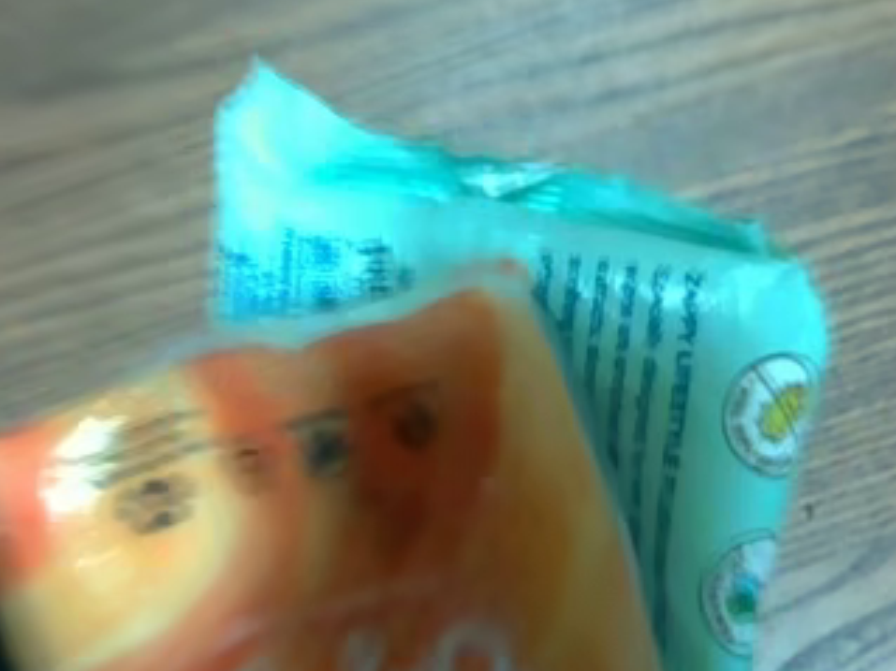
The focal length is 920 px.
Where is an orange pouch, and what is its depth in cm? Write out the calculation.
Pixel: (313, 585)
Edge pixels: (13, 647), (614, 514)
Apparent span = sqrt((614 - 13)^2 + (647 - 514)^2) = 616 px
Real span ≈ 5.5 cm
Depth = focal length * real span / apparent span = 920 * 5.5 / 616 = 8.2 cm
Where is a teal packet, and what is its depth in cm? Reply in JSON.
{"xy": [355, 211], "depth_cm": 10.2}
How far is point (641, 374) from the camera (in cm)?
9.4
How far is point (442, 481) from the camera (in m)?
0.078
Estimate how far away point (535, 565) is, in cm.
8.0
